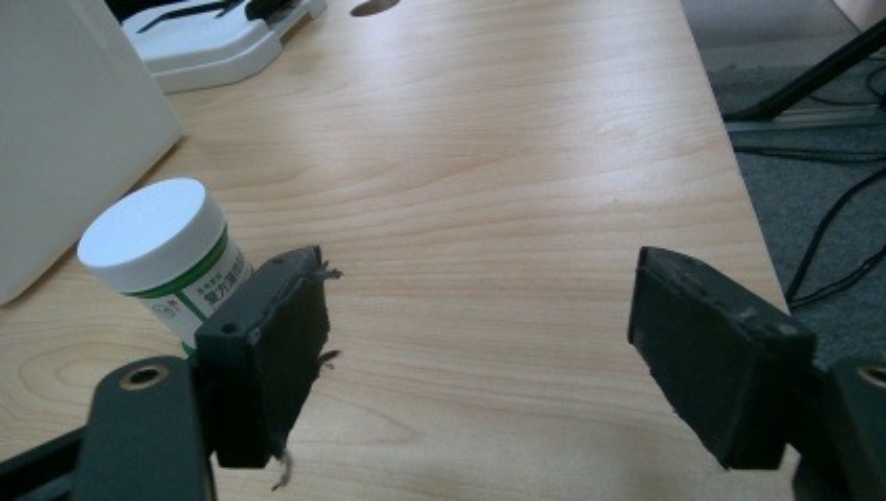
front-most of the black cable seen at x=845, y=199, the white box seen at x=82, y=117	the white box
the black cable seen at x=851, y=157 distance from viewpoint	989 mm
